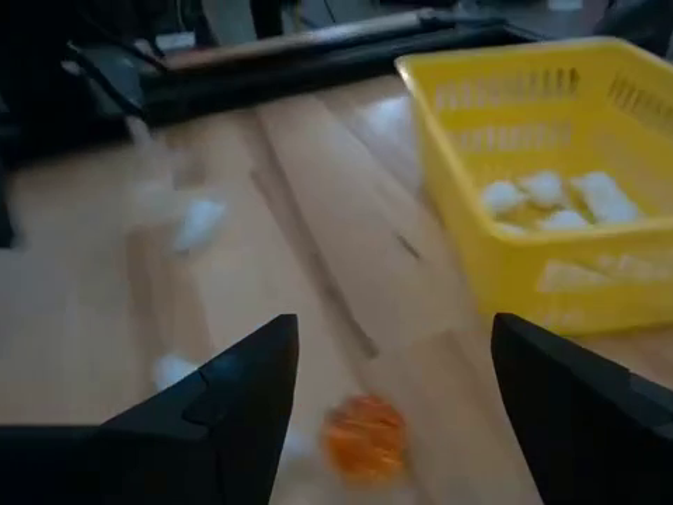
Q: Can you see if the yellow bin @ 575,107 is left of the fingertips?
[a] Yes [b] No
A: b
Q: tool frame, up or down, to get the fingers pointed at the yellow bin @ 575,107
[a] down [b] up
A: b
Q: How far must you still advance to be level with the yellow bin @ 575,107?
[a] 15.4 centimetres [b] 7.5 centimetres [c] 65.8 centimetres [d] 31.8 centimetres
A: a
